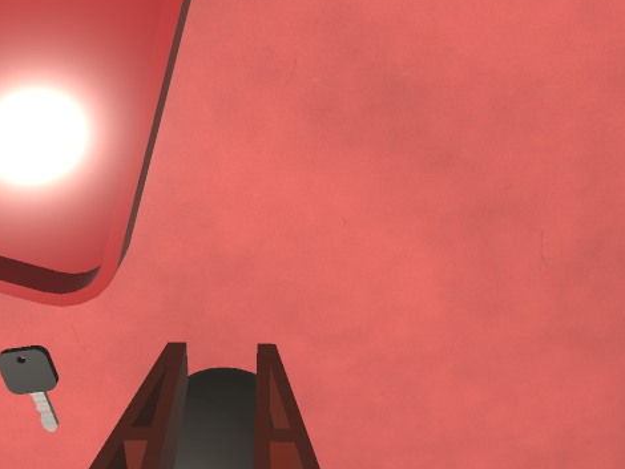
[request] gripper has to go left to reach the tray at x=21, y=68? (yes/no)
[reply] yes
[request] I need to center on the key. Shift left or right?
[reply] left
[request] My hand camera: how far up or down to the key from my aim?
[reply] down: 3.4 inches
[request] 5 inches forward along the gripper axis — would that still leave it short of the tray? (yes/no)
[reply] no
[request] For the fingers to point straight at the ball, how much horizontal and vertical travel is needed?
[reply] left: 0.3 inches and down: 2.7 inches
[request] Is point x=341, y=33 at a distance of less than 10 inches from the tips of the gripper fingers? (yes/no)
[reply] yes
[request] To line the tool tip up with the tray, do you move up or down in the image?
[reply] up
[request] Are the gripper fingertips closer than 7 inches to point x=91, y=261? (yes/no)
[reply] yes
